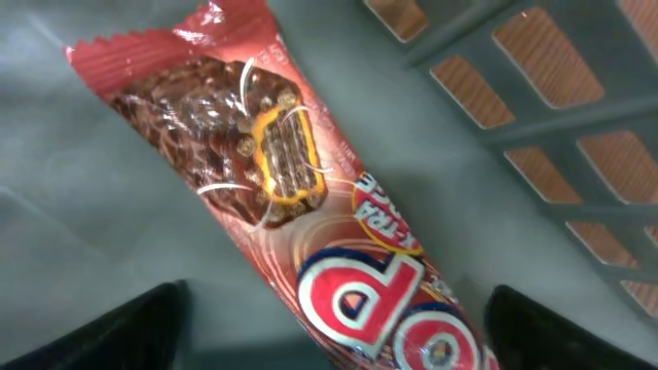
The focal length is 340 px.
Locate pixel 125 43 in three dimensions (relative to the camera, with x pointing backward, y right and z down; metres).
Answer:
(-0.086, -0.054, -0.037)

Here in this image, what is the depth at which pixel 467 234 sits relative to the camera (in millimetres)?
119

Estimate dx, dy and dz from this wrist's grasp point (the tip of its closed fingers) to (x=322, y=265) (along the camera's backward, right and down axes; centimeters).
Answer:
(0.4, -0.2, -1.2)

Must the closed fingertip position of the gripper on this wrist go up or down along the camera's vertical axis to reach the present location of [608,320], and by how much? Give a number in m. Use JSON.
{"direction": "down", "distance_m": 0.020}

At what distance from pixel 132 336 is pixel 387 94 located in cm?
9.5

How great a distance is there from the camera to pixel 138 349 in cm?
7.9

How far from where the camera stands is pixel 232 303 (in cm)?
10.0

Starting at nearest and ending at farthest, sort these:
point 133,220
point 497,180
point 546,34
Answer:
point 546,34, point 133,220, point 497,180

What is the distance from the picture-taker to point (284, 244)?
0.090 meters

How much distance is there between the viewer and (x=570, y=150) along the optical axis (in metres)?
0.087

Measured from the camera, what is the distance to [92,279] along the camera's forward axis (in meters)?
0.090

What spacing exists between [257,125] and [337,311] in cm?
5.5

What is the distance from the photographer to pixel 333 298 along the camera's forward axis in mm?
92

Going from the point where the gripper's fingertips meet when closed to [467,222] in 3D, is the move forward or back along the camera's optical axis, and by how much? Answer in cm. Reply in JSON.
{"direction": "forward", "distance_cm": 2.3}

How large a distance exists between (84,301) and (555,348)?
11.6 cm

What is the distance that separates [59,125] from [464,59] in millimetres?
107

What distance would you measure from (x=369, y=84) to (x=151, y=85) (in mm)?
62

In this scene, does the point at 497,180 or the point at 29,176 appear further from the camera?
the point at 497,180

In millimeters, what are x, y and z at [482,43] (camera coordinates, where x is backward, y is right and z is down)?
(-79, 36, -34)

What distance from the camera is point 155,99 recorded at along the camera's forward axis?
8.4 centimetres

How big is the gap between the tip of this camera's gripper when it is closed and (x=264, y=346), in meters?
0.027

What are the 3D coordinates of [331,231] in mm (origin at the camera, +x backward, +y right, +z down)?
(-92, 0, 13)

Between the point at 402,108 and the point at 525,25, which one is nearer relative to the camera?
the point at 525,25

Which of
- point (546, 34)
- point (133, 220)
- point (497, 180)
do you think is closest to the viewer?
point (546, 34)

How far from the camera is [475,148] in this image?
4.33 inches

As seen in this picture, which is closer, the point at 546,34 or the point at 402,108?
the point at 546,34

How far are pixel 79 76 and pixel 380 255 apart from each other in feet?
0.304
